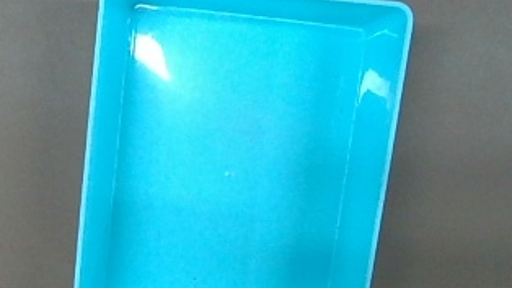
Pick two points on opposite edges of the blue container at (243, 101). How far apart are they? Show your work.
True span ≈ 24.7 cm
Opposite edges: (84, 166), (384, 199)
Span in the image = sqrt((384 - 84)^2 + (199 - 166)^2) = 302 px
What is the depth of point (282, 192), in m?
0.610
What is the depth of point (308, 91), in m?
0.594
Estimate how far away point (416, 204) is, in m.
0.610
